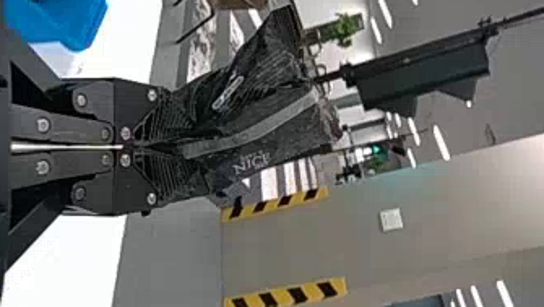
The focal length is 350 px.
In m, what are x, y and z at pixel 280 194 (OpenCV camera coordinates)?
(0.111, 0.497, 4.361)

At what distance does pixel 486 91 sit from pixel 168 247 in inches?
152.97

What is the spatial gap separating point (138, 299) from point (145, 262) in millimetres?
171

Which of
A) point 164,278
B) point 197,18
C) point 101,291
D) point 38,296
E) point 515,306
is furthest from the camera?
point 515,306

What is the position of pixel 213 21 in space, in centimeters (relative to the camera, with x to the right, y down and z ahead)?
(-58.0, -132.7, 358.4)

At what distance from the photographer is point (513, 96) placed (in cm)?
327.9

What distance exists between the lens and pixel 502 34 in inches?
126.36

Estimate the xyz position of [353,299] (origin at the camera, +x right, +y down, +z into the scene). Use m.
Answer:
(0.534, 0.957, 2.282)

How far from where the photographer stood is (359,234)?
2.193 metres

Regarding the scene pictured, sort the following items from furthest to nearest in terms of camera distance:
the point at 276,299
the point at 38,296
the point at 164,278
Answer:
1. the point at 276,299
2. the point at 164,278
3. the point at 38,296

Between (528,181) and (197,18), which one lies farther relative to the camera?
(197,18)

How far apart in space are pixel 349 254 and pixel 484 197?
0.887 meters

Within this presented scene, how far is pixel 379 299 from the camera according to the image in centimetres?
239.6

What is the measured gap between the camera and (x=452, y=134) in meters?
5.818

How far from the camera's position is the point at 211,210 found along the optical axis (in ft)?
8.235

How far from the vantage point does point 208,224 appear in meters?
2.420

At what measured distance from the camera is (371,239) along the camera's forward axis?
2150mm

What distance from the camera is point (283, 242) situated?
7.722 feet

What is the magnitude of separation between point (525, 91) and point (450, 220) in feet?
6.262

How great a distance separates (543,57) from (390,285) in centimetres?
224.8

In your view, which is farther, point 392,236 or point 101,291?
point 392,236

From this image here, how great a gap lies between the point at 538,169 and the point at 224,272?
6.811 ft

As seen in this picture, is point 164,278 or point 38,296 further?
point 164,278
